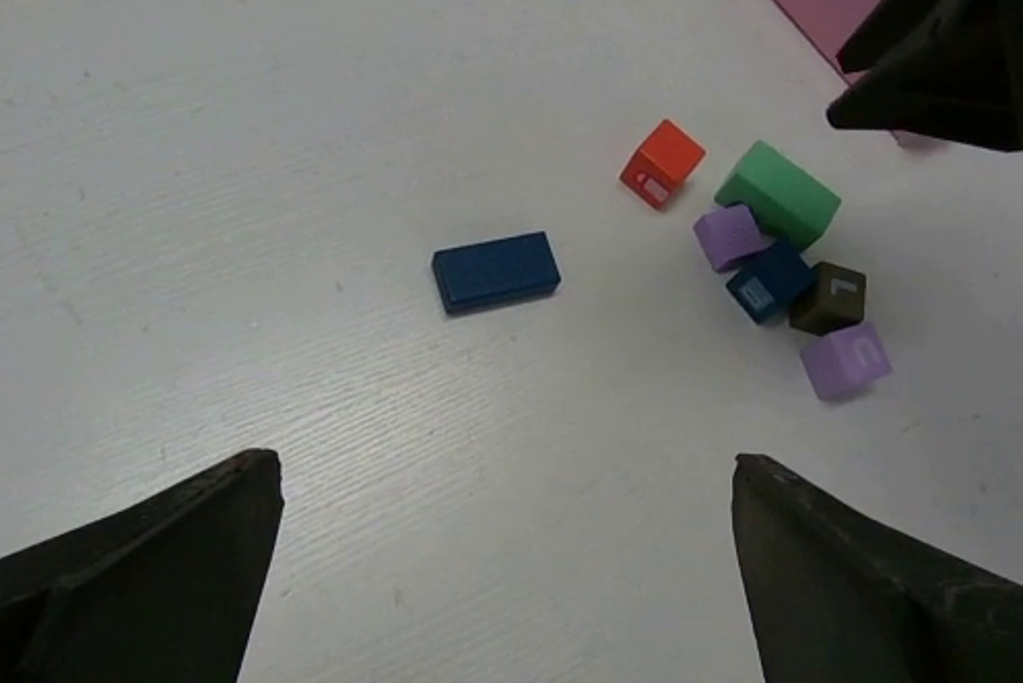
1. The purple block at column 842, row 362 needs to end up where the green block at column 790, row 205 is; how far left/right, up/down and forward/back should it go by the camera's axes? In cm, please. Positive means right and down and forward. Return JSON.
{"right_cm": -2.0, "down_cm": -8.6, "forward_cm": 2.0}
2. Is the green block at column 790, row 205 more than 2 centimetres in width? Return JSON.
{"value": true}
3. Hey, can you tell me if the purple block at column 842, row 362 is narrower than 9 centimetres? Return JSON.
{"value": true}
